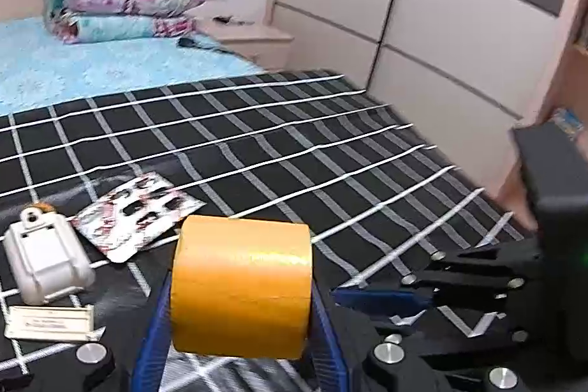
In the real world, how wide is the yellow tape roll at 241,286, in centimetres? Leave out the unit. 3.9
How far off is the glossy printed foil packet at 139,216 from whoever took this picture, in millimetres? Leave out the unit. 291
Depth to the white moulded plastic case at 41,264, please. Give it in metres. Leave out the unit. 0.222
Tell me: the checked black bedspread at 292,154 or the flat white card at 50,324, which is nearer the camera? flat white card
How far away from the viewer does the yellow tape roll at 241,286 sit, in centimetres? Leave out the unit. 10.5
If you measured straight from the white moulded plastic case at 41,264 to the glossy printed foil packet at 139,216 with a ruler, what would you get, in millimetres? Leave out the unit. 88
